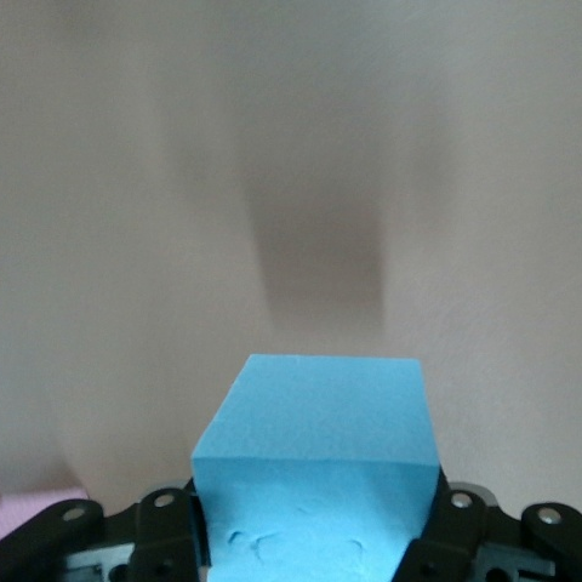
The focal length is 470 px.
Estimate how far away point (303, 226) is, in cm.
25.1
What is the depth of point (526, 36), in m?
0.22
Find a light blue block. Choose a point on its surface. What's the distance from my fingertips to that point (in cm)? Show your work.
Where the fingertips would meet: at (325, 473), depth ~ 16.4 cm
Light blue block: at (315, 460), depth ~ 11.1 cm
Ahead = object depth - fingertip depth = 11.1 - 16.4 = -5.3 cm
Right of the fingertips ~ 0.1 cm
Down from the fingertips ~ -2.3 cm
Distance = sqrt(ahead**2 + right**2 + down**2) = sqrt((-5.3)**2 + 0.1**2 + (-2.3)**2) = 5.8 cm
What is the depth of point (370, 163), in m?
0.24
